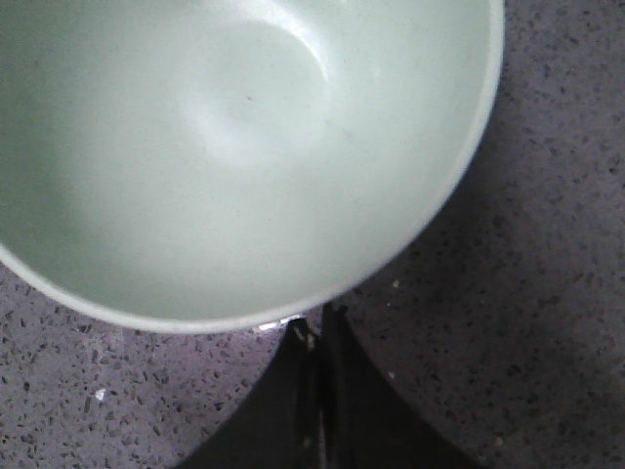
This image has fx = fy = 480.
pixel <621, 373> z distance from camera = 15 centimetres
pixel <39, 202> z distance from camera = 12 centimetres
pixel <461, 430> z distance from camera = 15 centimetres
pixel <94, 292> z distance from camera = 11 centimetres
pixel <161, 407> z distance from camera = 16 centimetres
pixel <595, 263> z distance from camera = 15 centimetres
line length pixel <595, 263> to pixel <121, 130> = 15 centimetres
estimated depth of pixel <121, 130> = 14 centimetres
